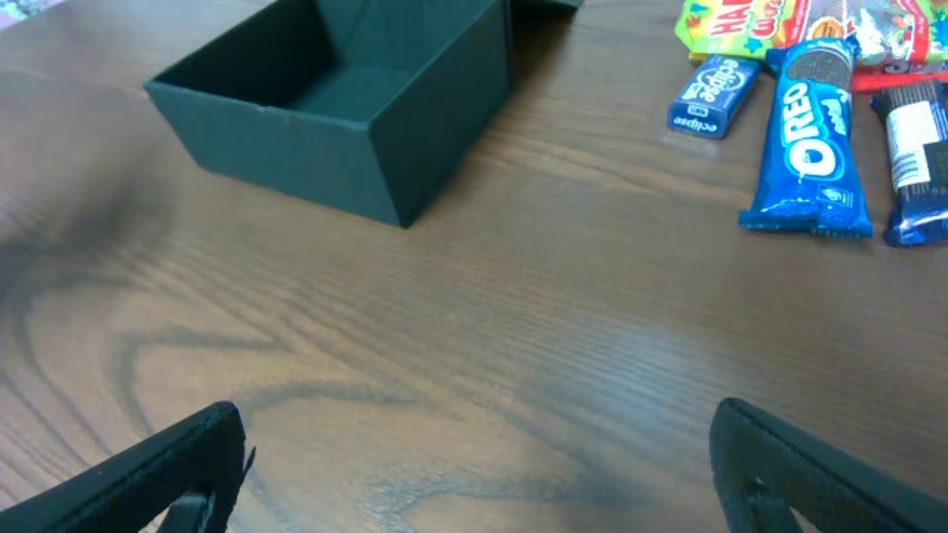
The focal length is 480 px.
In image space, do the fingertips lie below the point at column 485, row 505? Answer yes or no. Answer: No
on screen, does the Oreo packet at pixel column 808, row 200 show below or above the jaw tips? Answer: Above
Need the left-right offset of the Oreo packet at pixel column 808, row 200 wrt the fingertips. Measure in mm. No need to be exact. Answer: Right: 173 millimeters
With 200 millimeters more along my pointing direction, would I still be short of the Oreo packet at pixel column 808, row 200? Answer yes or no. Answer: No
